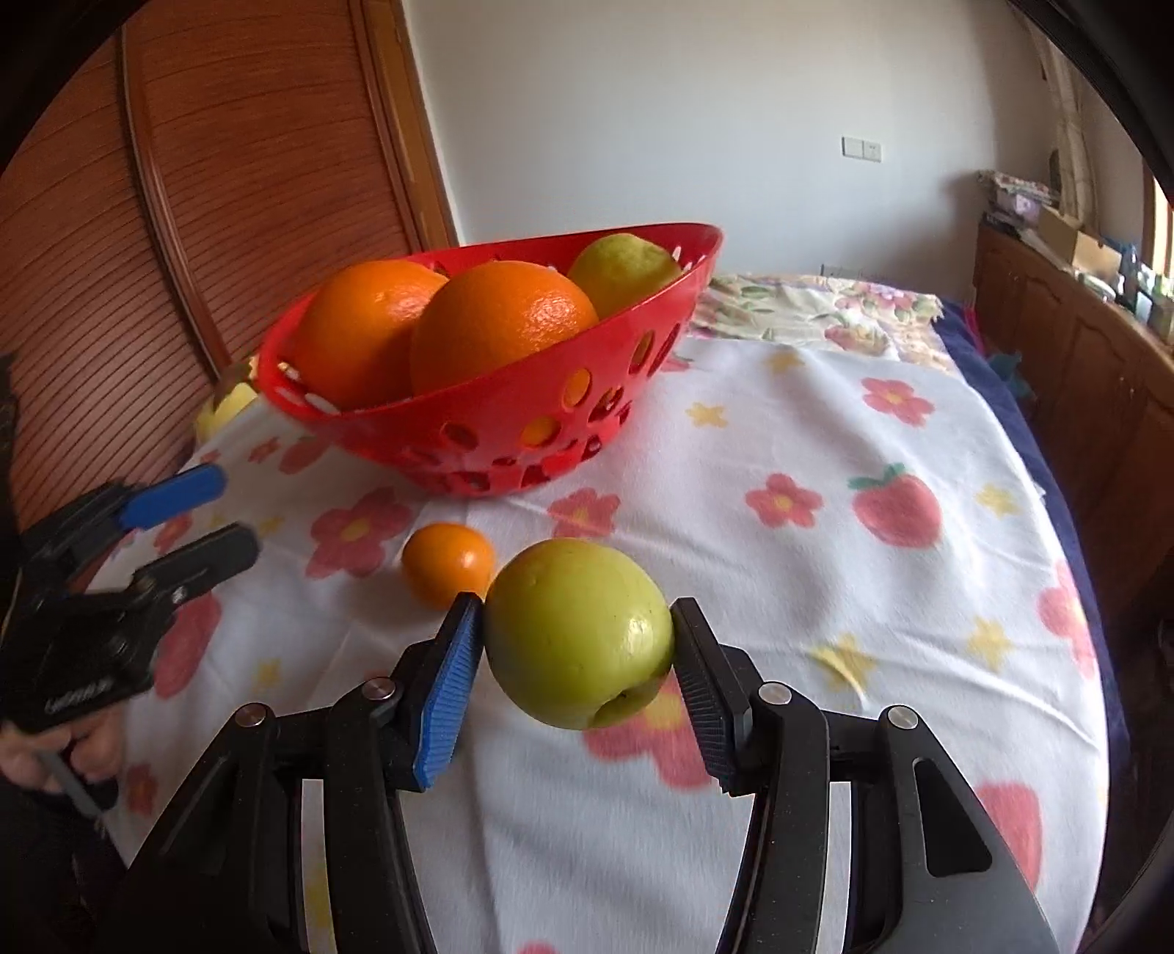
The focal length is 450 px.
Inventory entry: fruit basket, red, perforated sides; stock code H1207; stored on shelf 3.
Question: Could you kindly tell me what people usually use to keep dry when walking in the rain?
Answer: An umbrella or a raincoat

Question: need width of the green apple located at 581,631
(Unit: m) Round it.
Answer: 0.05 m

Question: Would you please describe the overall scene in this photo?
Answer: A black gripper holds a round green fruit above a white cloth printed with flowers and strawberries. Behind it are a small orange fruit and a red basket holding more fruit. The room has a pale wall, reddish-brown wooden panels on the left and a wooden cabinet on the right.

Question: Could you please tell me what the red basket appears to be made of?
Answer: The red basket appears to be made of plastic.

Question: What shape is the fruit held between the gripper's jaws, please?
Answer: Round, roughly a sphere

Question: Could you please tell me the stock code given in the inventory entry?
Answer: The stock code is H1207.

